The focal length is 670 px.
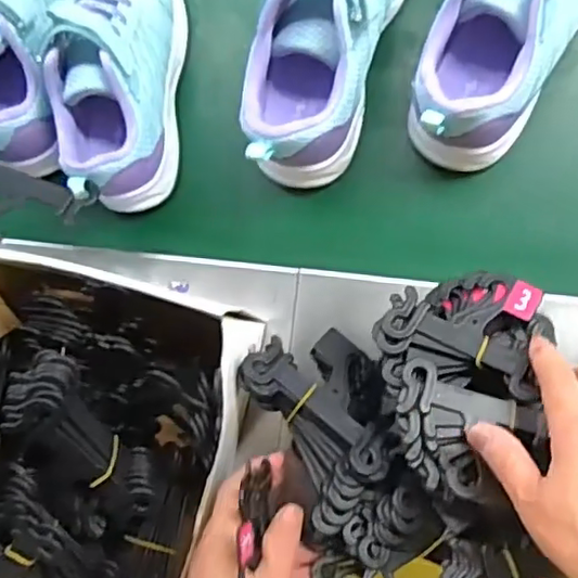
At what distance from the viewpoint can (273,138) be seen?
435 mm

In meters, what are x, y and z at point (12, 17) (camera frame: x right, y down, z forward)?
(-0.184, -0.181, 0.487)

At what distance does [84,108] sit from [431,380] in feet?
1.05

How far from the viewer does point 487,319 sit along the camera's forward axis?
40.1 cm

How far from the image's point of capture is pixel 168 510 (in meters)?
0.45

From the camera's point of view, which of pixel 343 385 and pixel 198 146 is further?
pixel 198 146

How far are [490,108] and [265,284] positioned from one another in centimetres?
19.2

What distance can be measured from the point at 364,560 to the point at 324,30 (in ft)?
1.11

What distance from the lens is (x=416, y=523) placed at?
392mm

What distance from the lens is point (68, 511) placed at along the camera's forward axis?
436 millimetres

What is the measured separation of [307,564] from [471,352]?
0.571ft

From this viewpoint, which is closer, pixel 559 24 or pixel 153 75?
pixel 559 24

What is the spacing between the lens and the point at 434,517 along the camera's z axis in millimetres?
393

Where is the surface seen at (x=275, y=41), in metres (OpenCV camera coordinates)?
(-0.006, -0.165, 0.466)

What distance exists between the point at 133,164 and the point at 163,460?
209 millimetres

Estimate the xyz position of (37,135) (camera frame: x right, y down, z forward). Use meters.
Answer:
(-0.183, -0.112, 0.524)

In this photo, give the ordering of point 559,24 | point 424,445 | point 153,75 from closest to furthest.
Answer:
point 424,445 → point 559,24 → point 153,75

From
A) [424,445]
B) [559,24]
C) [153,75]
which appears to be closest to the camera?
[424,445]

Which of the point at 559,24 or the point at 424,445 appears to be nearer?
the point at 424,445

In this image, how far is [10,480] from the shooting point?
403 millimetres

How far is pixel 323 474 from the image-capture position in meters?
0.41

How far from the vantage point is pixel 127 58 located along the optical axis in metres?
0.48

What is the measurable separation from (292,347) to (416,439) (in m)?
0.13
